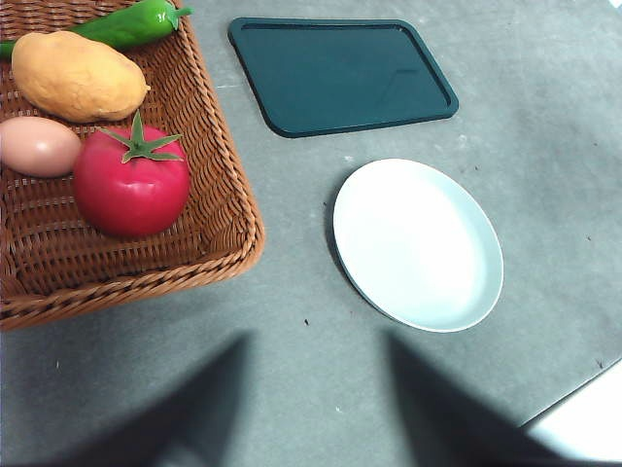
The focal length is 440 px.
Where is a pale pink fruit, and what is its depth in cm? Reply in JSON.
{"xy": [36, 147], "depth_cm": 31.2}
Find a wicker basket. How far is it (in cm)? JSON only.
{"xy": [219, 209], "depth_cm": 34.7}
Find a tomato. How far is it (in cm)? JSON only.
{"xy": [131, 182], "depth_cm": 28.7}
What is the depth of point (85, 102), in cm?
33.6
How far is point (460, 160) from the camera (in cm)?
53.4
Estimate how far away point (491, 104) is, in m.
0.608
